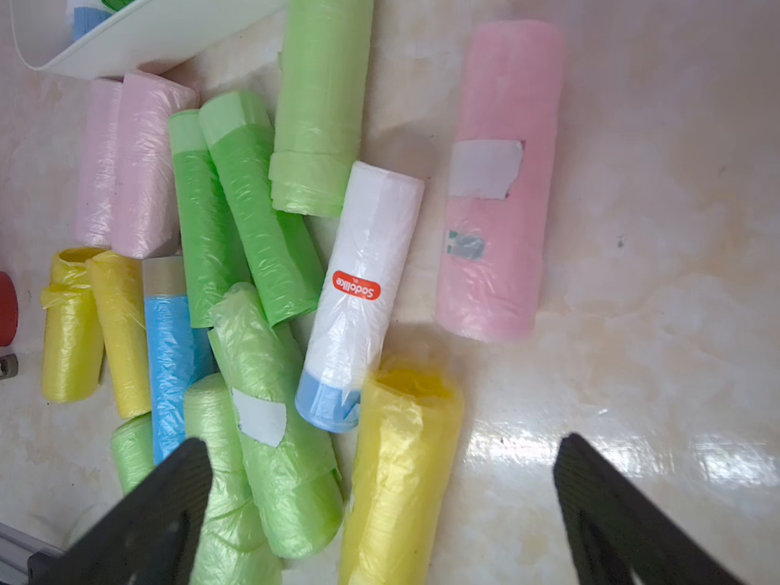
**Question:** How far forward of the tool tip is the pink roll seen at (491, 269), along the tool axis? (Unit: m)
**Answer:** 0.088 m

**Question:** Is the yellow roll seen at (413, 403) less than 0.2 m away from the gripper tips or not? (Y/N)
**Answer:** Y

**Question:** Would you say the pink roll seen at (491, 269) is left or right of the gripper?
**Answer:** right

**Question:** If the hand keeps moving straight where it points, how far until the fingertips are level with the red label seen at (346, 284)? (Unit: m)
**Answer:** 0.122 m

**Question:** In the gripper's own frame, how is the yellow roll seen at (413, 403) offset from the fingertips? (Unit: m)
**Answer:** right: 0.018 m, down: 0.073 m, forward: 0.081 m

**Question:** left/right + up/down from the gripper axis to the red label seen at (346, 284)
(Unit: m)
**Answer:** left: 0.017 m, down: 0.032 m

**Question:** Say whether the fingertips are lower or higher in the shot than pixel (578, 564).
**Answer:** higher

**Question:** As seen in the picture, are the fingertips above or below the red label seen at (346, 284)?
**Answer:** below

